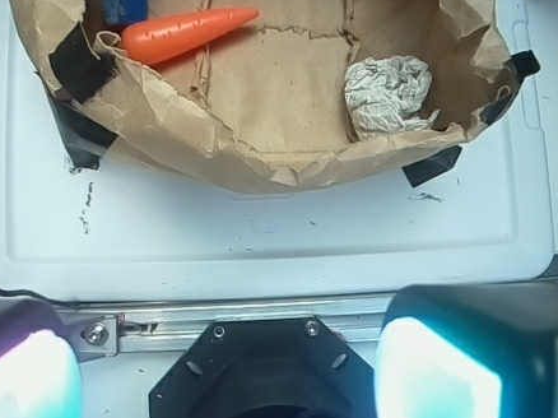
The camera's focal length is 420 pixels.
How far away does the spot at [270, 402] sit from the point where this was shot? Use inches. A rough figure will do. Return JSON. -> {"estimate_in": 8}
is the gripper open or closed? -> it's open, with a wide gap between the two fingers.
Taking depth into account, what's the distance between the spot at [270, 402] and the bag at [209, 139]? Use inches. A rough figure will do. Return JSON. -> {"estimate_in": 5}
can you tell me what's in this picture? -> a robot gripper is over a white plastic surface, facing a cut-down brown paper bag held with black tape that has an orange carrot, a crumpled whitish wad and something blue inside.
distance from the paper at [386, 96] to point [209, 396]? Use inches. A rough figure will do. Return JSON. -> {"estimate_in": 8}
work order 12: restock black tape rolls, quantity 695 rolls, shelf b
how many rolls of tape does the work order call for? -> it calls for 695 rolls.
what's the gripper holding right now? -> nothing
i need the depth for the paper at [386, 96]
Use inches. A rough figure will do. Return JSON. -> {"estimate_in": 10}
